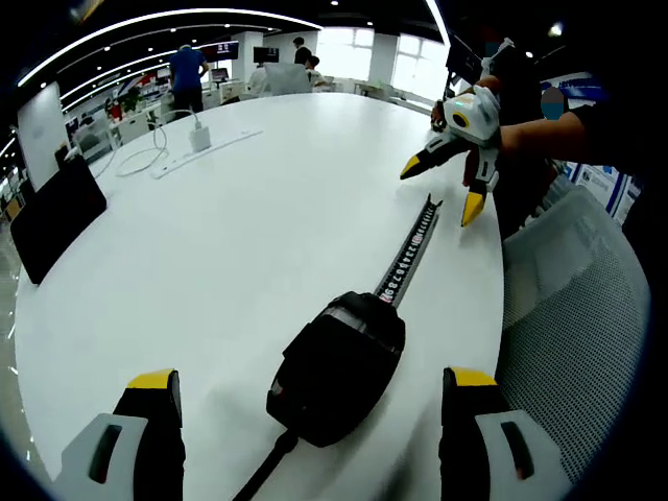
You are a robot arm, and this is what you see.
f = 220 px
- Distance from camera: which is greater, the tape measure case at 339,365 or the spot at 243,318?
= spot at 243,318
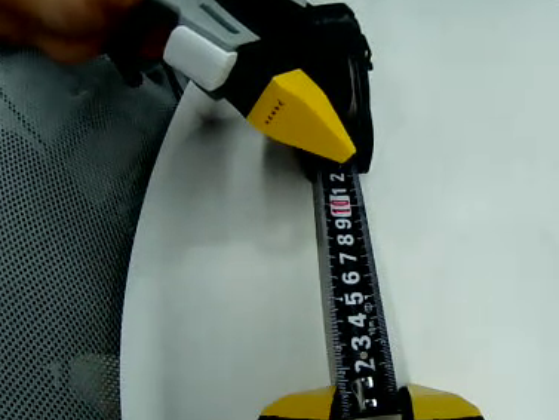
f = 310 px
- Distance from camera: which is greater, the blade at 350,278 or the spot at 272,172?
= spot at 272,172
